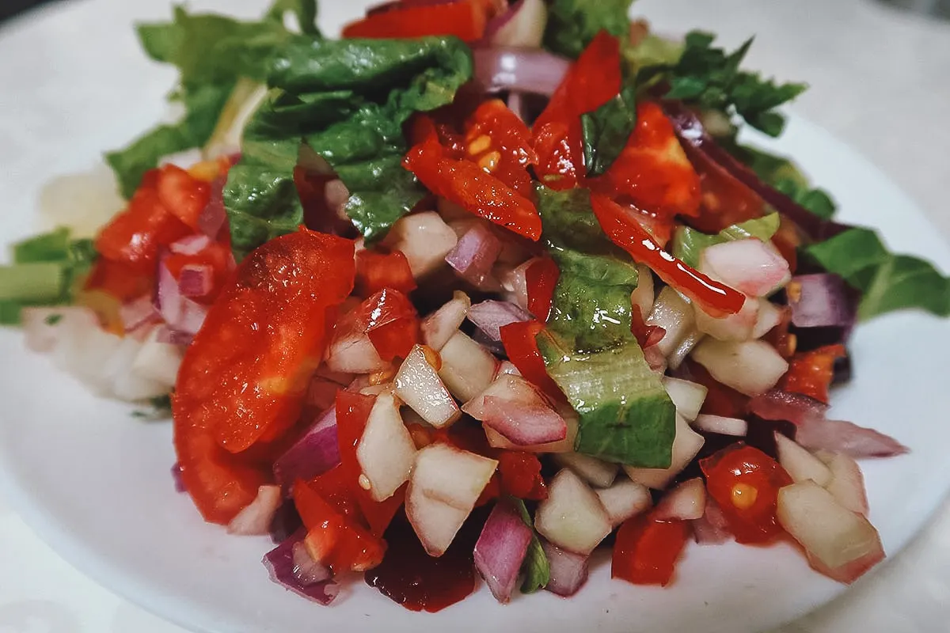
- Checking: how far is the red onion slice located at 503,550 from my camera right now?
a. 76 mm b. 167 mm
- b
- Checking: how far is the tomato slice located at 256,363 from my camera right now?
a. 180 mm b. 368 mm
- a
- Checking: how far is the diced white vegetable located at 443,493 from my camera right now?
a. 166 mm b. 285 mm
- a
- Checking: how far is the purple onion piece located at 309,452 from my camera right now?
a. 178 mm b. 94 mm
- a
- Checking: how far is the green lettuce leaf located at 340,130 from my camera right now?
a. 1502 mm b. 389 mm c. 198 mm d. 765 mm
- c
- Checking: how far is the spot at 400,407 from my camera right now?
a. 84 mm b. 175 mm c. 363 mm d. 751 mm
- b
